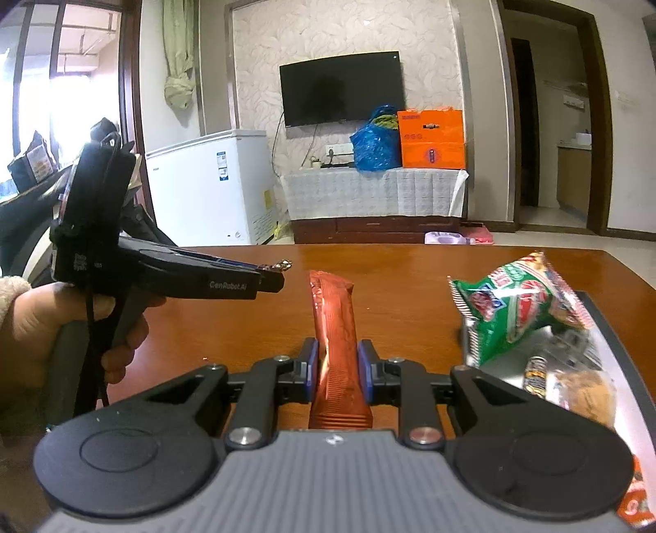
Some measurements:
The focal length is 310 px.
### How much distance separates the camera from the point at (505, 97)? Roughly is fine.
Roughly 174 cm.

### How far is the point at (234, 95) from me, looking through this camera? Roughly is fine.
The camera is 223 cm from the point at (234, 95).

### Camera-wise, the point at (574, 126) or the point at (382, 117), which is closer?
Going with the point at (382, 117).

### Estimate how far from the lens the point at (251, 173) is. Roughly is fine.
That's 204 cm.

